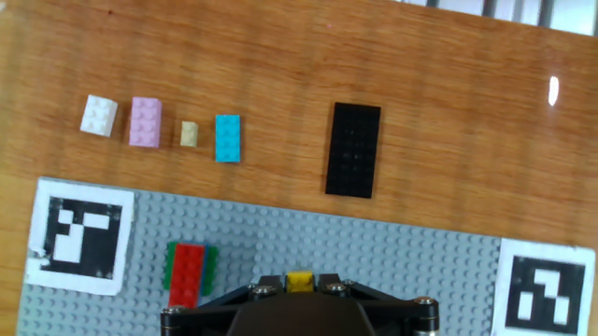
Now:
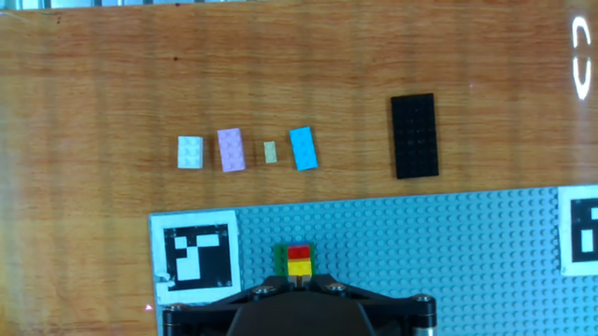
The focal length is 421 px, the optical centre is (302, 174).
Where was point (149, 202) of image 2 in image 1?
[42, 163]
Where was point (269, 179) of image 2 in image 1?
[182, 165]
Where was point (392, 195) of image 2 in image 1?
[316, 211]
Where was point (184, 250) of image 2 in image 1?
[67, 227]
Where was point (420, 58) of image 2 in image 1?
[374, 67]
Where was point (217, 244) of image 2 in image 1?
[105, 227]
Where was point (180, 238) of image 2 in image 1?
[66, 212]
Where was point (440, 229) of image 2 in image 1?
[362, 259]
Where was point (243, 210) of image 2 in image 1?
[144, 194]
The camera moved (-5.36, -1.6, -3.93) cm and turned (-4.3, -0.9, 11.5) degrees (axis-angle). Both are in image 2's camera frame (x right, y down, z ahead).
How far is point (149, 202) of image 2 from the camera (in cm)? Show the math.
In image 1: (42, 163)
Lens distortion: small
Corrected for the turn = (42, 163) rotated by (4.3, 0.9, -11.5) degrees = (51, 183)
Shift in x = 51 − 149 = -98 px
Pixels from centre = 51 − 302 = -251 px
Depth = (focal length × move right − pixels from centre × move ahead) ÷ shift = (421 × (-5.36) − (-251) × (-3.93)) ÷ (-98) = (-2256.56 − 986.43) ÷ (-98) = -3242.99 ÷ (-98) = 33.1 cm
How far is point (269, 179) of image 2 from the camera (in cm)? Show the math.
In image 1: (182, 165)
Lens distortion: small
Corrected for the turn = (182, 165) rotated by (4.3, 0.9, -11.5) degrees = (186, 157)
Shift in x = 186 − 269 = -83 px
Pixels from centre = 186 − 302 = -116 px
Depth = (focal length × move right − pixels from centre × move ahead) ÷ shift = (421 × (-5.36) − (-116) × (-3.93)) ÷ (-83) = (-2256.56 − 455.88) ÷ (-83) = -2712.44 ÷ (-83) = 32.7 cm
